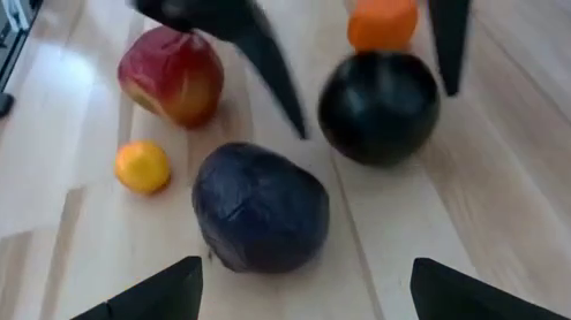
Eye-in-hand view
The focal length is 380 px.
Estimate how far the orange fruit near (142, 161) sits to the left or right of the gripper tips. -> 8.6 cm to the left
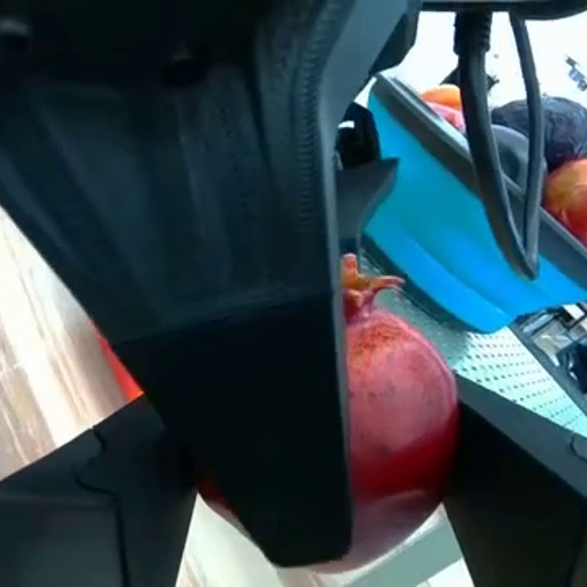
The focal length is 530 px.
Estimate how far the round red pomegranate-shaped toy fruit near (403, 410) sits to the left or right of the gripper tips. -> 1.0 cm to the right
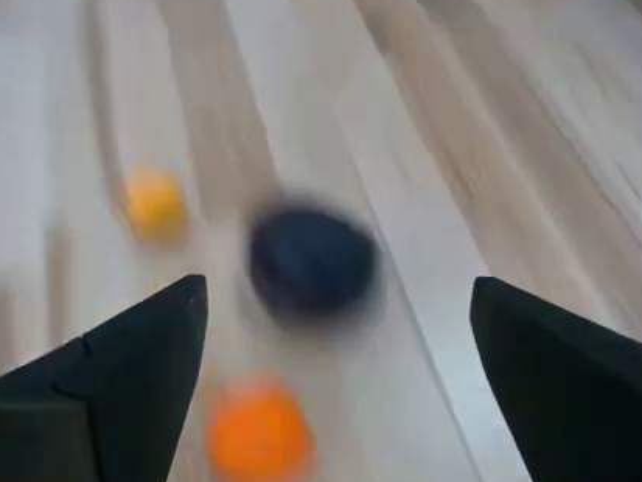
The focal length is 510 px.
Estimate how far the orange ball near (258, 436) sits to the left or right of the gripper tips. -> 2.4 cm to the left
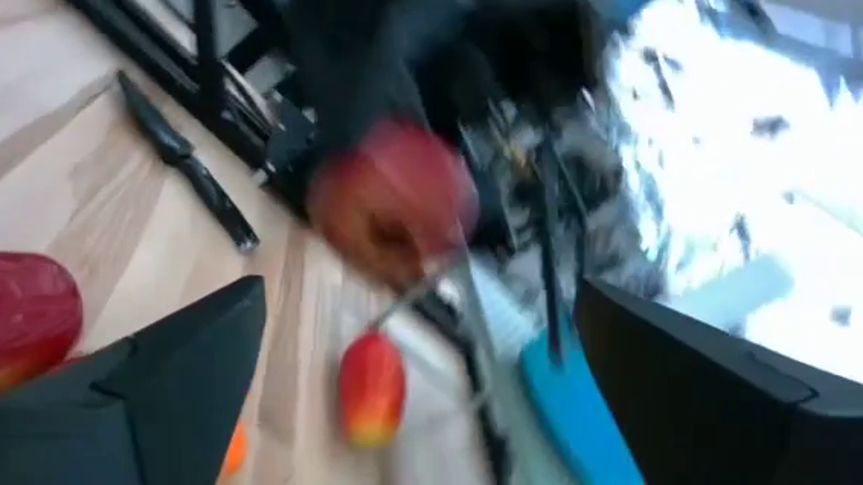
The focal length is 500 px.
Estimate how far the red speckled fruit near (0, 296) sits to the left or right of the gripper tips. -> 16.8 cm to the left
